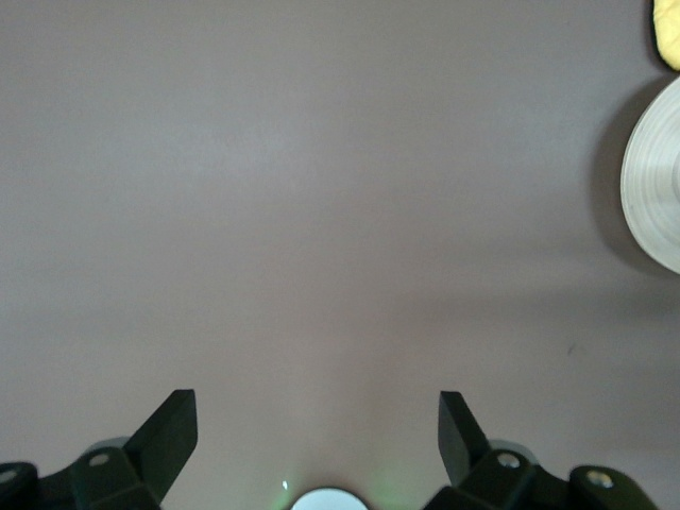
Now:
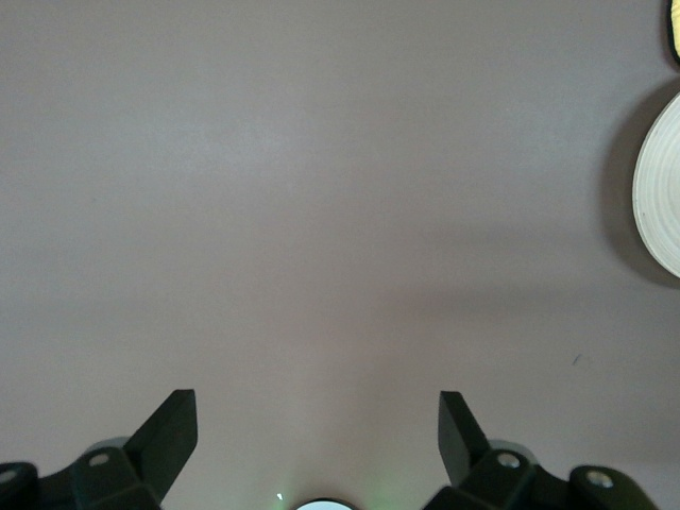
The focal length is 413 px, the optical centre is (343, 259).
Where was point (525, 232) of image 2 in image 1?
[519, 226]
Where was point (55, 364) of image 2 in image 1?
[68, 359]
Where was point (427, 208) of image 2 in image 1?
[424, 204]
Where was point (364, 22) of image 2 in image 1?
[362, 28]
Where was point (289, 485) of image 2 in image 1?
[294, 475]
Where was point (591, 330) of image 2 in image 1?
[585, 321]
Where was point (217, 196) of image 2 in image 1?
[223, 194]
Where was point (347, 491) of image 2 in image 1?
[351, 480]
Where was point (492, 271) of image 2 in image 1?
[488, 264]
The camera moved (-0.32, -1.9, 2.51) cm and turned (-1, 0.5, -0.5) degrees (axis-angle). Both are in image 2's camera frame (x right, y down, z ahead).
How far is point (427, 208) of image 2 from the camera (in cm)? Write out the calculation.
In image 1: (424, 204)
Lens distortion: small
With the camera's turn undone = (424, 204) rotated by (1, -0.5, 0.5) degrees = (421, 197)
Shift in y = 197 − 208 = -11 px
Pixels from centre = 197 − 259 = -62 px
Depth = (focal length × move down − pixels from centre × move ahead) / shift = (413 × (-1.9) − (-62) × 2.51) / (-11) = (-784.7 − (-155.62)) / (-11) = -629.08 / (-11) = 57.2 cm
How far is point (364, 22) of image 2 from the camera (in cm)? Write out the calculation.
In image 1: (362, 28)
Lens distortion: small
With the camera's turn undone = (362, 28) rotated by (1, -0.5, 0.5) degrees = (361, 19)
Shift in x = 361 − 364 = -3 px, too small to triangulate
Depth ≈ 54.0 cm
